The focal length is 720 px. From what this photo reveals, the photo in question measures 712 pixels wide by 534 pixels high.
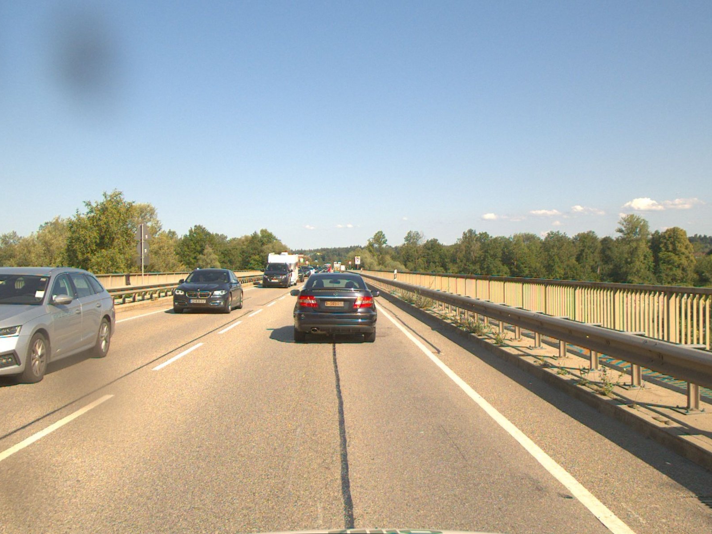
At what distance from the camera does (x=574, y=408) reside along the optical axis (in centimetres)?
808

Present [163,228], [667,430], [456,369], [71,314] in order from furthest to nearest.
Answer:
[163,228] → [456,369] → [71,314] → [667,430]

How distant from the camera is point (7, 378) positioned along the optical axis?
9.01m

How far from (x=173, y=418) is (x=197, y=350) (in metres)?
6.38

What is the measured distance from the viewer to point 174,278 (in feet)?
130

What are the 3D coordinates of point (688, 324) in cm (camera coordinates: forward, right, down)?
(940, 432, 72)

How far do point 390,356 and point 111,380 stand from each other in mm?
5032

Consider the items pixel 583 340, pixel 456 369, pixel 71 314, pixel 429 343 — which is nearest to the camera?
pixel 583 340

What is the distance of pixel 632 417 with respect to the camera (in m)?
6.95

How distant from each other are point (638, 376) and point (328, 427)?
3.62 metres

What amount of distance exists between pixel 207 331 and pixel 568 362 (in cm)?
1016

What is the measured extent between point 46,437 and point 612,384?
232 inches

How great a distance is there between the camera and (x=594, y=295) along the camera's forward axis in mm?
12757

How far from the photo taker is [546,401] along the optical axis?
8.47m

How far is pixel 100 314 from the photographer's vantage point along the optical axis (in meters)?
11.7

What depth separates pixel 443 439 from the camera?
259 inches

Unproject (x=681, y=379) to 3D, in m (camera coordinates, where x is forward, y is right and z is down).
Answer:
(6.52, 2.93, 0.97)

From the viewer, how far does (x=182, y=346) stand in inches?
574

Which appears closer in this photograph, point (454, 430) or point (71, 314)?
point (454, 430)

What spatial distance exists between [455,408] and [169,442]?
319cm

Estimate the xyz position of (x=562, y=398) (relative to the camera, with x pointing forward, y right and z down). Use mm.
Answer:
(8624, 2464, 1503)

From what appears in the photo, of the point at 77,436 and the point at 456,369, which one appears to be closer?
the point at 77,436

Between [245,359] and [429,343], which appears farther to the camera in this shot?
[429,343]
